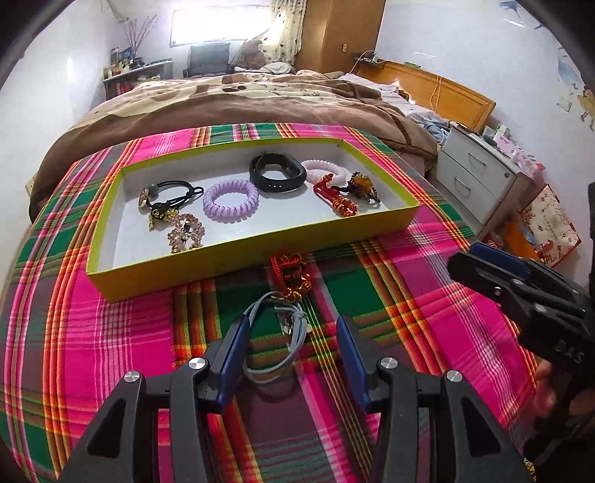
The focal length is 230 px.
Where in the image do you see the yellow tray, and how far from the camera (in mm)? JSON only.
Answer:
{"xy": [241, 258], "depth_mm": 147}

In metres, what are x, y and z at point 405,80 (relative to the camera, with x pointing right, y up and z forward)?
(0.871, 1.409, 1.211)

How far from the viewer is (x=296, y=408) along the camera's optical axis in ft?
0.347

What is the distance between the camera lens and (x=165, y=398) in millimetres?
61

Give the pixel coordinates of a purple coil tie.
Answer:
(230, 200)

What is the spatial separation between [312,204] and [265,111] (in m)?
0.609

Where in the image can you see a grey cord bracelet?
(273, 336)

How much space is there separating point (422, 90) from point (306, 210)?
1734 mm

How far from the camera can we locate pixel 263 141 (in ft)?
0.780

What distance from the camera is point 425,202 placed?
262mm

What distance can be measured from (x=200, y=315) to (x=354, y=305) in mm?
103

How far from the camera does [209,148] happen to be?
217 mm

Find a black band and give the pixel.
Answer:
(277,172)

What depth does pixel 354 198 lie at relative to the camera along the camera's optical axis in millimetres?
233

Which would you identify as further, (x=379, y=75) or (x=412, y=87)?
(x=379, y=75)

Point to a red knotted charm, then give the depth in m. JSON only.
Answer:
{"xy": [336, 198], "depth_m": 0.218}

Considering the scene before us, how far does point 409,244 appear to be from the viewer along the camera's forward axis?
20.4 centimetres

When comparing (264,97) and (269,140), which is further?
(264,97)

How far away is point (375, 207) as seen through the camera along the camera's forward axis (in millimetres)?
230

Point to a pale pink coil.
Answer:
(323, 169)

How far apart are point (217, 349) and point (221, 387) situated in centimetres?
2.1

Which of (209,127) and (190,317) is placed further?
(209,127)

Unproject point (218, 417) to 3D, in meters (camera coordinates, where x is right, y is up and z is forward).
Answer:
(-0.040, -0.084, 0.096)
